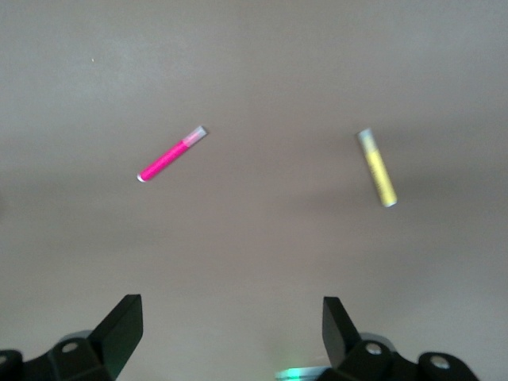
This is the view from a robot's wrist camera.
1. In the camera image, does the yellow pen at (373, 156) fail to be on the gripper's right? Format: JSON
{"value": "no"}
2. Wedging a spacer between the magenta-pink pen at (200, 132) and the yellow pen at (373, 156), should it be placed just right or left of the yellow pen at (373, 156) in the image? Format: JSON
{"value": "left"}
